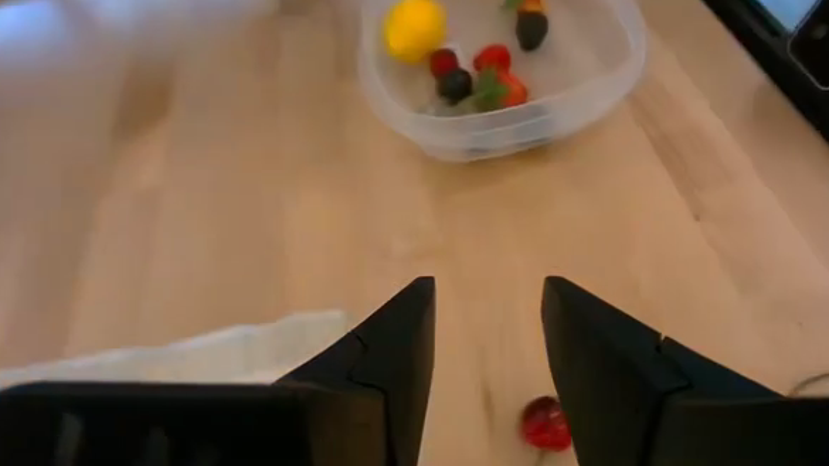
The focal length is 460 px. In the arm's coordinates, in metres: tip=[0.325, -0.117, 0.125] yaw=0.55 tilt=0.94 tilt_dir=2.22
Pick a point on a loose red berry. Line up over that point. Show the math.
Loose red berry: pixel (544, 424)
Going straight down, the gripper lands at: (496, 411)
Error right in the picture ≈ 0.021 m
Error up in the picture ≈ -0.008 m
Picture right, in the arm's axes = (cos(yaw), sin(yaw)) = (cos(0.55), sin(0.55)) = (0.853, 0.523)
Picture up, in the arm's axes = (-sin(yaw), cos(yaw)) = (-0.523, 0.853)
Move = error right · picture right + error up · picture up = 0.021 · (0.853, 0.523) + (-0.008) · (-0.523, 0.853) = (0.022, 0.004) m
Goal = tip + move = (0.325, -0.117) + (0.022, 0.004) = (0.347, -0.113) m
Length of the move = √(0.022² + 0.004²) = 0.022 m
Lined up before moving (within 0.02 m)? 0.022 ≥ 0.02, so no
